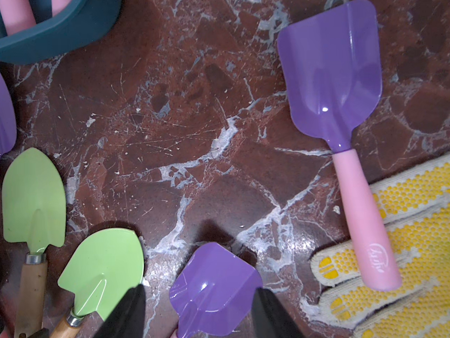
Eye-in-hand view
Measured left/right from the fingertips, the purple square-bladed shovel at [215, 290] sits 1.5 cm right.
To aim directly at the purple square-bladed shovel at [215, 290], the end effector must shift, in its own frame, down.
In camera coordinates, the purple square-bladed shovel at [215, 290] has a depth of 22.7 cm.
